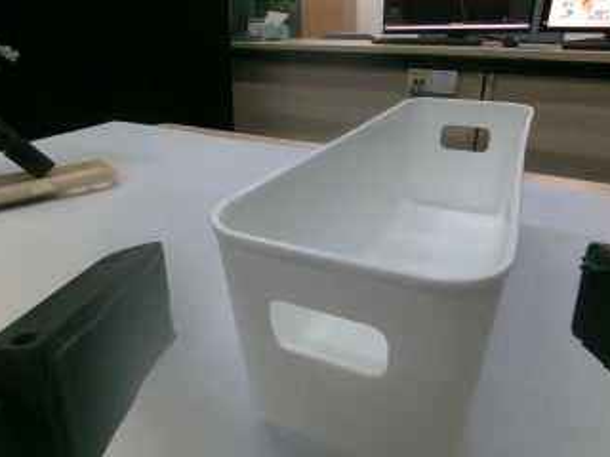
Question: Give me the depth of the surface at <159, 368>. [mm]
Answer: 216 mm.

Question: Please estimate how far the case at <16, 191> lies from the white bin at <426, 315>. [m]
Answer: 0.425 m.

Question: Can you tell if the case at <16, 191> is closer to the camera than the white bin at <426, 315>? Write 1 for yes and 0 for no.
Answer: 0

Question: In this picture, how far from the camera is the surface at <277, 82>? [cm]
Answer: 173.5 cm.

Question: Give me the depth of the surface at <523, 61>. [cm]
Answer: 99.3 cm.

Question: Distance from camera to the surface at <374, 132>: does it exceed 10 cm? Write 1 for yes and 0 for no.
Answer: 1

